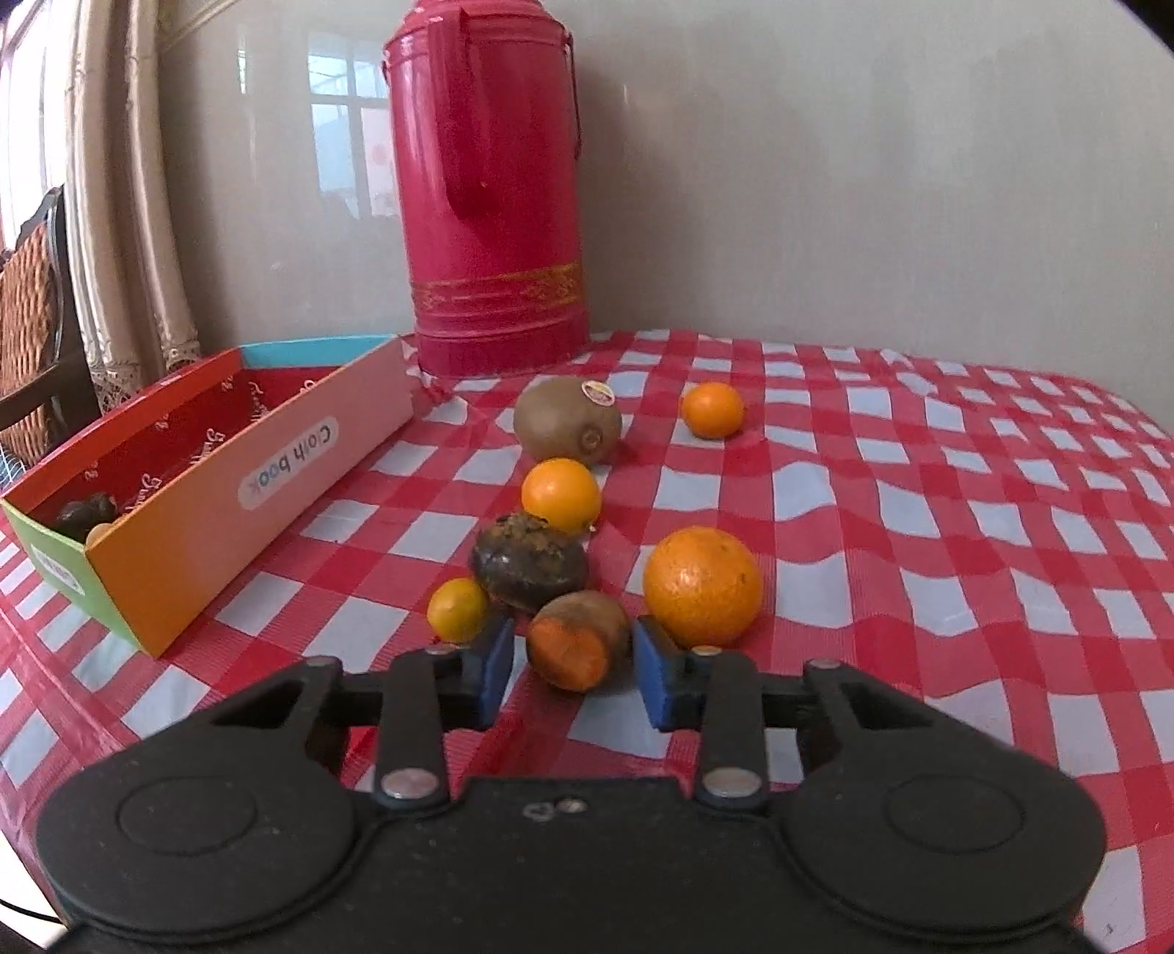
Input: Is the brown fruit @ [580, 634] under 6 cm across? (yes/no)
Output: yes
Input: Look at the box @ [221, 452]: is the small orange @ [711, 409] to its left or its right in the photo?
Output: right
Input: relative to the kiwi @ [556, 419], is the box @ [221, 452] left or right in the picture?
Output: left
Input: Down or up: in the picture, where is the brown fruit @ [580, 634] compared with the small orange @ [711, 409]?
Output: down
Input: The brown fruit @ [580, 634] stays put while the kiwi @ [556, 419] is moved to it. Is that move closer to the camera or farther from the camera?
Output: closer
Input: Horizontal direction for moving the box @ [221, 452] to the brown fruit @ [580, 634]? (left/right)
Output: right
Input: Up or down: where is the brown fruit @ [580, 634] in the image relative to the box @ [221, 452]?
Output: down
